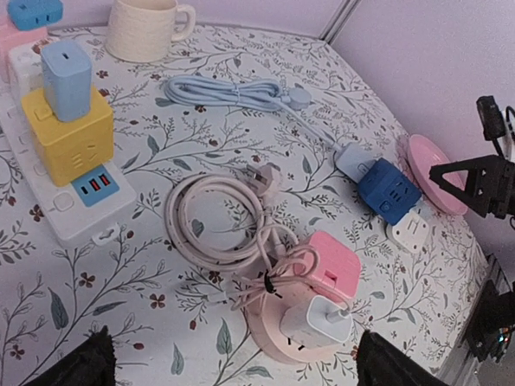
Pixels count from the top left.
If the image were rotated a full 360 degrees, which side would the white power strip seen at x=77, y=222 be on, left or right? Answer: left
Asked to hand over the right-hand one of the two as seen in the picture, which would you give, the blue plug cube seen at x=385, y=188 or the pink cube seen at x=6, y=36? Answer: the blue plug cube
Looking at a see-through print of this image from behind, is the white power strip to the left or right of the blue plug cube seen at x=385, y=188? Answer: right
Would shoving the pink cube seen at x=6, y=36 rightward bring it closer to the middle of the picture? Answer: yes
